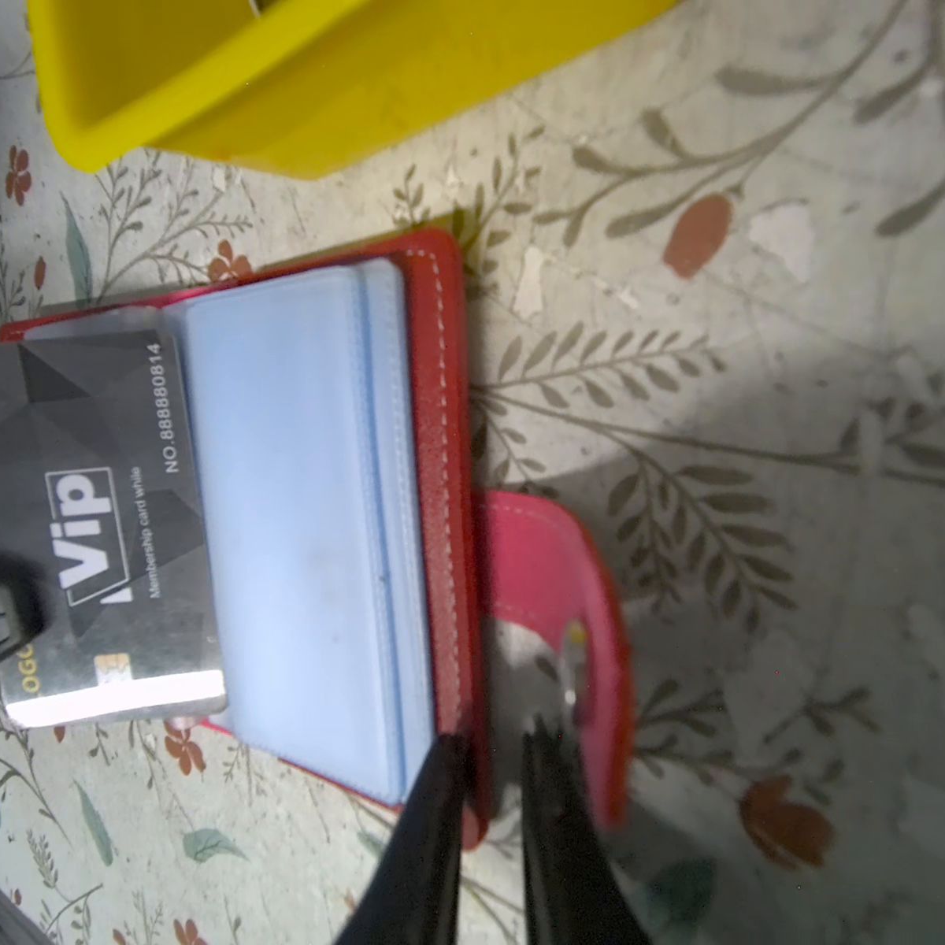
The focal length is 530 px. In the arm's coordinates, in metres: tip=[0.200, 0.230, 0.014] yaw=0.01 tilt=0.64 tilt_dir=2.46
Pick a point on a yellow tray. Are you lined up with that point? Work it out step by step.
Yellow tray: at (224, 83)
Where the gripper would land if lowered straight down: (502, 748)
Error right in the image ≈ -0.012 m
Error up in the image ≈ 0.093 m
Image right, in the arm's axes = (cos(yaw), sin(yaw)) = (cos(0.01), sin(0.01)) = (1.000, 0.010)
Image up, in the arm's axes = (-sin(yaw), cos(yaw)) = (-0.010, 1.000)
Move = error right × image right + error up × image up = -0.012 × (1.000, 0.010) + 0.093 × (-0.010, 1.000) = (-0.013, 0.093) m
Target = tip + move = (0.200, 0.230) + (-0.013, 0.093) = (0.187, 0.323) m
Length of the move = √((-0.013)² + 0.093²) = 0.094 m
Lined up (within 0.02 m)? 0.094 ≥ 0.02, so no
